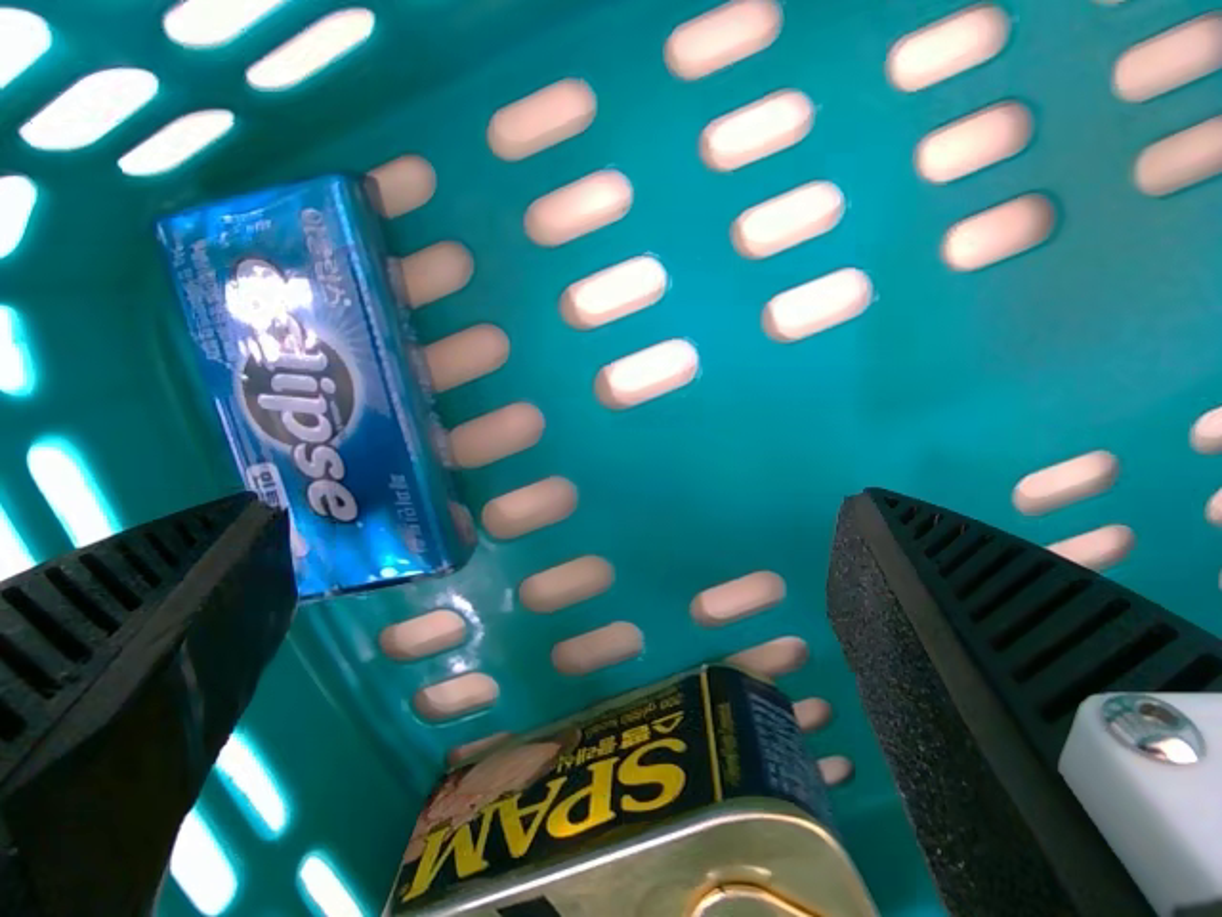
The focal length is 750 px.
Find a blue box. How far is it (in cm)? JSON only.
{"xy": [316, 377], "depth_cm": 13.8}
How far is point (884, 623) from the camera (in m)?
0.096
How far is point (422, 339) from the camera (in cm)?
15.3
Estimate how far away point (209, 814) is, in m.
0.138
